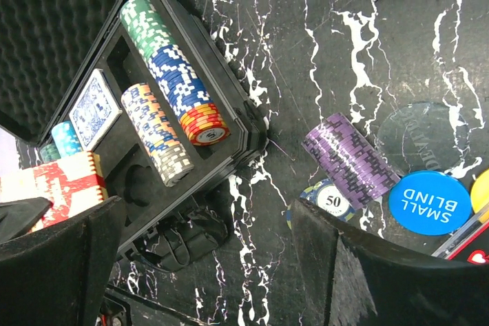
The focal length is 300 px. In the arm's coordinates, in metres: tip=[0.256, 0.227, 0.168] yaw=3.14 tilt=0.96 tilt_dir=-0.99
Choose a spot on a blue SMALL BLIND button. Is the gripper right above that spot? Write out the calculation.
Blue SMALL BLIND button: pixel (429, 202)
Going straight down, the gripper lands at: (315, 171)
Gap right in the image: about 0.088 m
Gap up in the image: about -0.015 m
Image right, in the arm's axes = (cos(yaw), sin(yaw)) = (cos(3.14), sin(3.14)) = (-1.000, 0.002)
Image up, in the arm's axes = (-sin(yaw), cos(yaw)) = (-0.002, -1.000)
Move = gap right * image right + gap up * image up = 0.088 * (-1.000, 0.002) + (-0.015) * (-0.002, -1.000) = (-0.088, 0.015) m
New position = tip + move = (0.256, 0.227) + (-0.088, 0.015) = (0.168, 0.242) m
Distance to move = sqrt((-0.088)^2 + 0.015^2) = 0.089 m
Lined up (within 0.02 m)? 0.089 >= 0.02, so no
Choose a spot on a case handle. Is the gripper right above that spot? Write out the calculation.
Case handle: pixel (186, 238)
Going straight down, the gripper lands at: (315, 171)
Gap right in the image: about -0.139 m
Gap up in the image: about -0.086 m
Image right, in the arm's axes = (cos(yaw), sin(yaw)) = (cos(3.14), sin(3.14)) = (-1.000, 0.002)
Image up, in the arm's axes = (-sin(yaw), cos(yaw)) = (-0.002, -1.000)
Move = gap right * image right + gap up * image up = -0.139 * (-1.000, 0.002) + (-0.086) * (-0.002, -1.000) = (0.139, 0.086) m
New position = tip + move = (0.256, 0.227) + (0.139, 0.086) = (0.395, 0.313) m
Distance to move = sqrt(0.139^2 + 0.086^2) = 0.163 m
Lined up (within 0.02 m)? 0.163 >= 0.02, so no
